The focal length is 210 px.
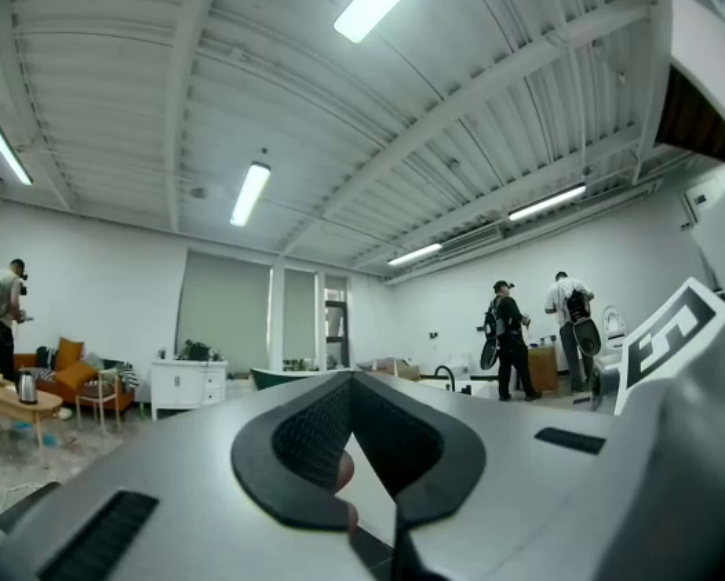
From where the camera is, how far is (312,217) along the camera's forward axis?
2619 mm

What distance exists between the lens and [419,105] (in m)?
1.336

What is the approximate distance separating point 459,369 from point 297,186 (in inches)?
159.42

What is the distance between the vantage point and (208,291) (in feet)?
9.672

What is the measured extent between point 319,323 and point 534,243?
456.3cm

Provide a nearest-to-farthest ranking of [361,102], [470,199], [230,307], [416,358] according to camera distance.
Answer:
[361,102]
[470,199]
[230,307]
[416,358]

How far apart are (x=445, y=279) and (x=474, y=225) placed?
1.471 meters

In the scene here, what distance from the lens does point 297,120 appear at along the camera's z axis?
54.38 inches

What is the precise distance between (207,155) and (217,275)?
2122 mm

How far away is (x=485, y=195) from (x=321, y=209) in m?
2.356

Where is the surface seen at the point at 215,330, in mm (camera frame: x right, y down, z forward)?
(-2368, 701, 2939)

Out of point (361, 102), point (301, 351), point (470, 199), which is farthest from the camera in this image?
point (301, 351)

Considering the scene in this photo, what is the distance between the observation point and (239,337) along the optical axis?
125.44 inches

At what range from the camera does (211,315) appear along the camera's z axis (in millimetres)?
2925

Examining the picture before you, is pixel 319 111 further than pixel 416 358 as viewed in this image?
No

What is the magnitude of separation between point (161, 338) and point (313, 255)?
9.949ft

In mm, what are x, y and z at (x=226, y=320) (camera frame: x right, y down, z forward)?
(-2253, 550, 3090)

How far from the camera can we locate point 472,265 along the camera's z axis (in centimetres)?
416.6

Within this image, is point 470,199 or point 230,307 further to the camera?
point 230,307

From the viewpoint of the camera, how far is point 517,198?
8.612 feet

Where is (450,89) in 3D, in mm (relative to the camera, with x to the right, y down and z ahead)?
(738, -1592, 1164)

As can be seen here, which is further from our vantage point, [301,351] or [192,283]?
[301,351]

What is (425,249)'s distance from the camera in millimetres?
3548
